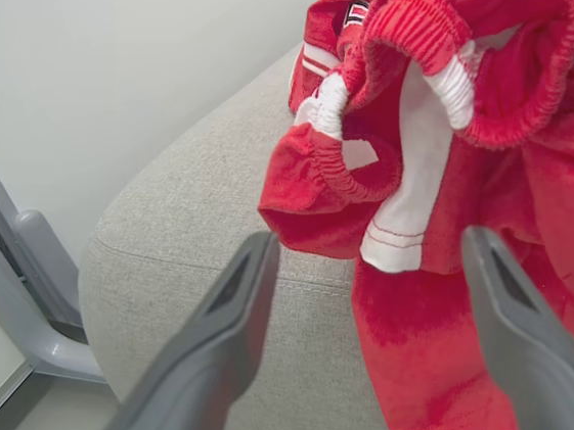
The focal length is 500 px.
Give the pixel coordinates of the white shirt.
This image doesn't seem to have a white shirt in it.
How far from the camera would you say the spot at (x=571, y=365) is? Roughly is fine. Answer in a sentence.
The camera sees the spot at (x=571, y=365) at a depth of 6 centimetres.
